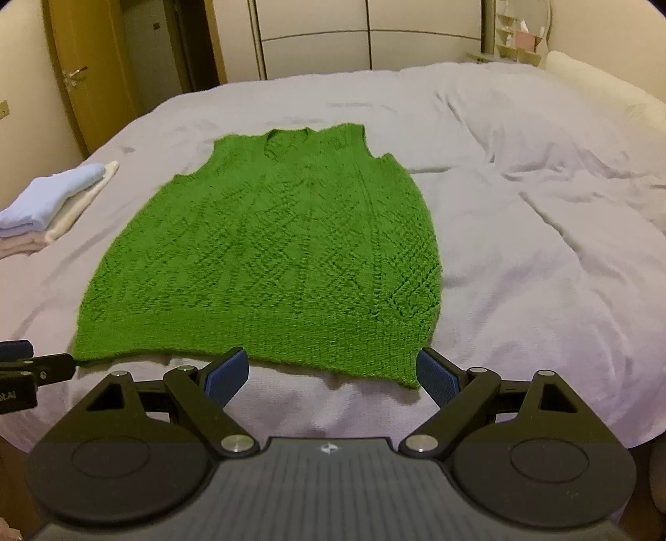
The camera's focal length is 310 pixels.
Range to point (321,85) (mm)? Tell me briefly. Point (321,85) has a depth from the camera of 954 millimeters.
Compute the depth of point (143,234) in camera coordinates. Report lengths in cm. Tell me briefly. In camera coordinates, point (143,234) has a depth of 34.8 centimeters.
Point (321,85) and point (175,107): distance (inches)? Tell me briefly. The segment joining point (321,85) and point (175,107) has a length of 23.4 inches.
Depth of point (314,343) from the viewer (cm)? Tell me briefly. Point (314,343) is at a depth of 24.6 centimeters.
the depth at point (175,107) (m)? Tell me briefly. The camera sees point (175,107) at a depth of 0.984 meters.
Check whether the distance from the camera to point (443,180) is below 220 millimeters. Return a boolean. False
